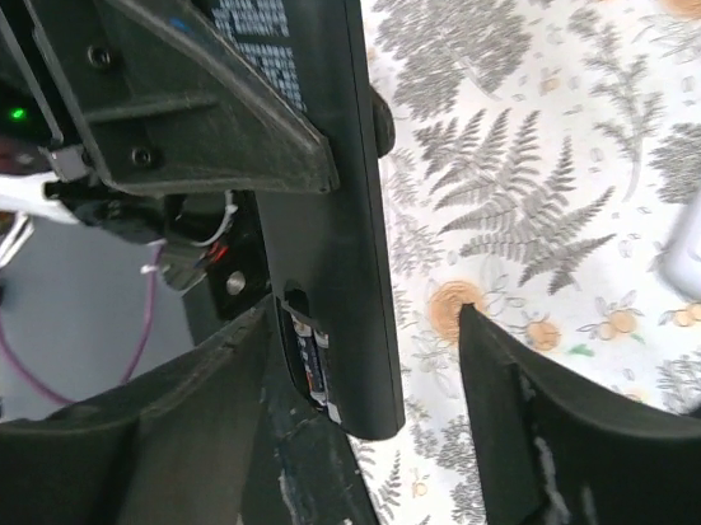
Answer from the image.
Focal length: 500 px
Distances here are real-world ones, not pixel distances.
line length the spot at pixel column 611, row 328 to the spot at pixel column 621, row 415:
8.9 inches.
the spot at pixel column 611, row 328 depth estimate:
10.7 inches.
closer one (the spot at pixel column 621, row 415, the spot at pixel column 487, row 441):
The spot at pixel column 621, row 415.
the spot at pixel column 9, row 191/the spot at pixel column 561, row 490 farther from lens:
The spot at pixel column 9, row 191.
farther of the spot at pixel column 551, row 140 and the spot at pixel column 223, row 256:
The spot at pixel column 223, row 256.
range the spot at pixel column 223, row 256 to the spot at pixel column 487, row 441:
14.9 inches.
real distance the spot at pixel column 551, row 140 to the spot at pixel column 9, row 191:
14.1 inches.
